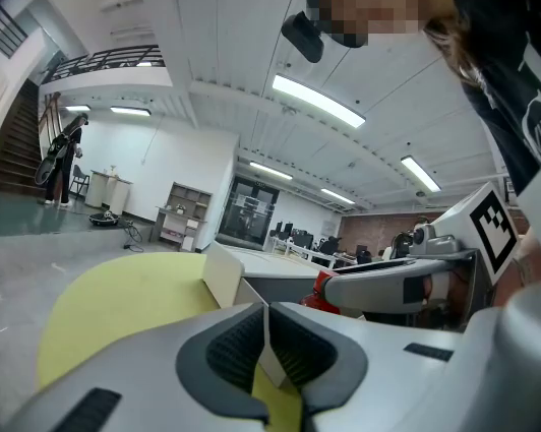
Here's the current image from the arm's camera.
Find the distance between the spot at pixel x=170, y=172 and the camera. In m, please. 2.96
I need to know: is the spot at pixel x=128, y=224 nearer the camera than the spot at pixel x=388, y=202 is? Yep.
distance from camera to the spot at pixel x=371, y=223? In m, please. 4.68
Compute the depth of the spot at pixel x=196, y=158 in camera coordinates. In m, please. 3.14
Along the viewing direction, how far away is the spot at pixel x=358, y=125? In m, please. 1.72
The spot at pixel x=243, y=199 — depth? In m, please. 4.68
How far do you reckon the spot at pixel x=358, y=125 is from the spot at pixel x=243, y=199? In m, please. 3.62
